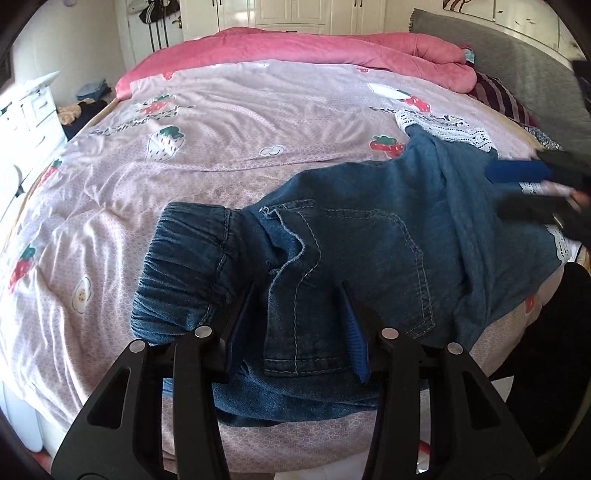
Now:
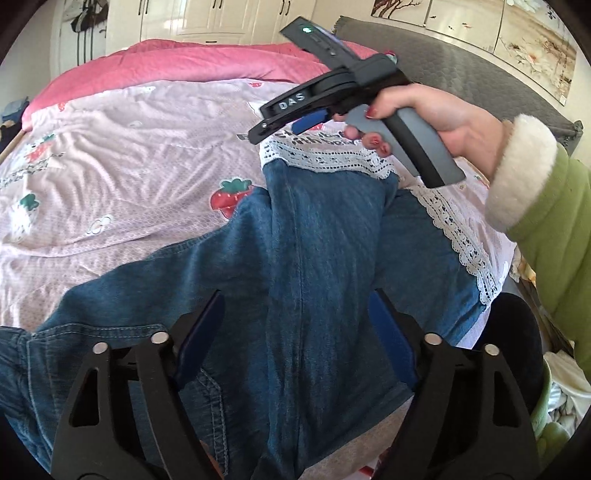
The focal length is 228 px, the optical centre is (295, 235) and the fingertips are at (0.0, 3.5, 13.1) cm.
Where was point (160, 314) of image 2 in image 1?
[376, 203]
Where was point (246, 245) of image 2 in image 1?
[420, 169]
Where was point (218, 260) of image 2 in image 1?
[408, 173]
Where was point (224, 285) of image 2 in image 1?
[414, 191]
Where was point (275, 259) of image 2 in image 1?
[449, 176]
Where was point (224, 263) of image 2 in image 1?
[412, 176]
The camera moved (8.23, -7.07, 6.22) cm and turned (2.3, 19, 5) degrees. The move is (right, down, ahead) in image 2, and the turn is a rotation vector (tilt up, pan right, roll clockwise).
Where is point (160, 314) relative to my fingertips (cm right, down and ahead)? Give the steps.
In image 1: (376, 203)
Lens distortion: too large to triangulate
Depth by eye ≈ 11.3 cm
Right of the camera ≈ -8.1 cm
Down from the camera ≈ 4.7 cm
From the fingertips = (right, down, depth) − fingertips = (-8.1, 4.7, 11.3) − (0.0, 3.5, 13.1) = (-8.1, 1.2, -1.8) cm
Between the fingers? no
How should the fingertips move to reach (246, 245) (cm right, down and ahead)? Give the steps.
In image 1: (420, 169)
Lens distortion: too large to triangulate
Depth by eye ≈ 15.9 cm
Right of the camera = (x − centre x) × depth ÷ focal length = (246 − 295) × 15.9 ÷ 228 = -3.4 cm
Down from the camera = (y − centre y) × depth ÷ focal length = (245 − 235) × 15.9 ÷ 228 = 0.7 cm
From the fingertips = (right, down, depth) − fingertips = (-3.4, 0.7, 15.9) − (0.0, 3.5, 13.1) = (-3.4, -2.8, 2.8) cm
Between the fingers? no
